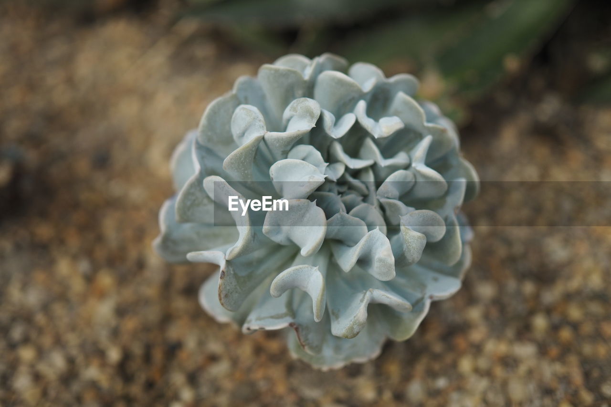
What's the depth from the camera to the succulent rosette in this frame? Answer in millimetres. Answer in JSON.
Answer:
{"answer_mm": 357}
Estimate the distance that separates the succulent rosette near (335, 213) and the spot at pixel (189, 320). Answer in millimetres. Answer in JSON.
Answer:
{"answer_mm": 134}
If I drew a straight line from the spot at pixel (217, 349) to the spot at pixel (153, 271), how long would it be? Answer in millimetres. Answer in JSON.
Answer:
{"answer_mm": 67}
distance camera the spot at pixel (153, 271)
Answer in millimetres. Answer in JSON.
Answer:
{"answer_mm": 465}
